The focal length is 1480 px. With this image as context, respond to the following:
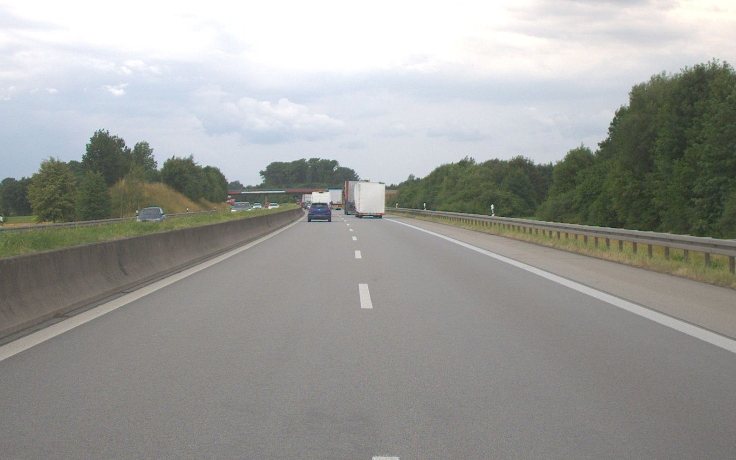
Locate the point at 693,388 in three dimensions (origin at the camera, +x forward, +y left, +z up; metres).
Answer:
(11.97, -2.62, -1.27)

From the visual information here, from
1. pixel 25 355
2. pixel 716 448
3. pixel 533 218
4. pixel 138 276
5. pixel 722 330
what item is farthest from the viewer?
pixel 533 218

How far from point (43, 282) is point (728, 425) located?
34.2 feet

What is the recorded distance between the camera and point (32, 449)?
29.3 feet

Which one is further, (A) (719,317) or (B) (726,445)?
(A) (719,317)

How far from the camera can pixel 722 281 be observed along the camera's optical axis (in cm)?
2690

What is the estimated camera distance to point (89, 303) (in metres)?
20.1

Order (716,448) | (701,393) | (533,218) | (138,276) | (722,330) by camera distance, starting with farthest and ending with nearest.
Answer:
(533,218), (138,276), (722,330), (701,393), (716,448)

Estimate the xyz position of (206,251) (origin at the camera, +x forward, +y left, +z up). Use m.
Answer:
(35.92, 3.91, -0.52)

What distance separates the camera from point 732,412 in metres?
10.7

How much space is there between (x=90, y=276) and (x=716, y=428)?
13.0 m

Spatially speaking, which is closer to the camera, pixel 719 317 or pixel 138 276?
pixel 719 317

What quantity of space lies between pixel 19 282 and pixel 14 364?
3.69 metres

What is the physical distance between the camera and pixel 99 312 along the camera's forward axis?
63.3 feet

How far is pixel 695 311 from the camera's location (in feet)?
65.3

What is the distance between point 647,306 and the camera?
20.9m

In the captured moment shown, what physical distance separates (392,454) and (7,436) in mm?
2558

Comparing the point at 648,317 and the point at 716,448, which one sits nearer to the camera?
the point at 716,448

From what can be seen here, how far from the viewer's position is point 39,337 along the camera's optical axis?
16.0 meters

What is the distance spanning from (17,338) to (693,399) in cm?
778

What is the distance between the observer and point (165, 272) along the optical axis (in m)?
28.0

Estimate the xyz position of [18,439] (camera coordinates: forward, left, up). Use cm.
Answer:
(934, 220, -131)

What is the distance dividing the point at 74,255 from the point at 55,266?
146 cm
